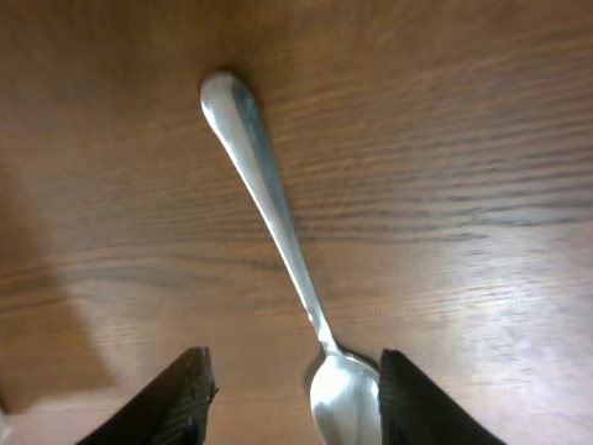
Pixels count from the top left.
Q: depth from camera for pixel 131,252
A: Maybe 6.9 inches.
Q: Pixel 69,84 — depth?
A: 5.8 inches, roughly.
Q: How much distance separates the camera from pixel 493,242?
A: It's about 6.1 inches away.
